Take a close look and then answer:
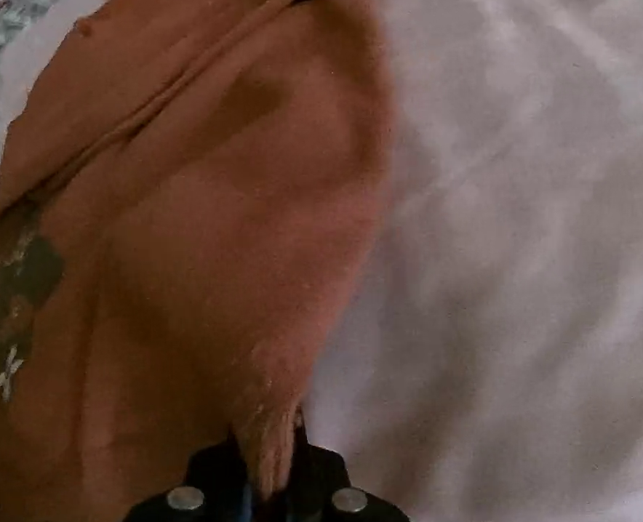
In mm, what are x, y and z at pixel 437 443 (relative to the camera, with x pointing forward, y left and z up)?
(133, -39, -58)

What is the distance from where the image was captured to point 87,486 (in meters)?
0.216

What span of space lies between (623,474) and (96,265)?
0.304 m

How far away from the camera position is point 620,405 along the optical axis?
0.108 meters

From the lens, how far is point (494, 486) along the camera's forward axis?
11.8 centimetres

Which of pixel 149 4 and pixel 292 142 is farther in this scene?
pixel 149 4

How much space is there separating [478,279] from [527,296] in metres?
0.019

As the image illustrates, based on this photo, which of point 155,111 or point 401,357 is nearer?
point 401,357

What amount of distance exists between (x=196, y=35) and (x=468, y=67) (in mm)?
234

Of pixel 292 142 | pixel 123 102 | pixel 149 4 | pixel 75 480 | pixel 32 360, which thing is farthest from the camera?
pixel 149 4

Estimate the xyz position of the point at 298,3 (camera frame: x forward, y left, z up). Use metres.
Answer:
(0.251, 0.009, 0.164)

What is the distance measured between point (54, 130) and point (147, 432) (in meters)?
0.332

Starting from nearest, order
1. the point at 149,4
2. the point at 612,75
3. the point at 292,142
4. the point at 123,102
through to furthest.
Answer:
the point at 612,75, the point at 292,142, the point at 123,102, the point at 149,4

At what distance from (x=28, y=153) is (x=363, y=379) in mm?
432

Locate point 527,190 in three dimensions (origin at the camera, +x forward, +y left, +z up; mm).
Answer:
(150, -76, 27)

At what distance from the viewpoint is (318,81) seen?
0.709ft

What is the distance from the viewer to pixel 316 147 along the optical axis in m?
0.194

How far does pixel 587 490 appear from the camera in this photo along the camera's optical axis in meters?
0.104

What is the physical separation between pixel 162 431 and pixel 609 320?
0.669 ft

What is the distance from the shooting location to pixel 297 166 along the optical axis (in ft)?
0.630

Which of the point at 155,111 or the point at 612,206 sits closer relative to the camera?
the point at 612,206

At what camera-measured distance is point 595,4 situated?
0.157 meters

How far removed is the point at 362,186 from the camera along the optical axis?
0.175 meters
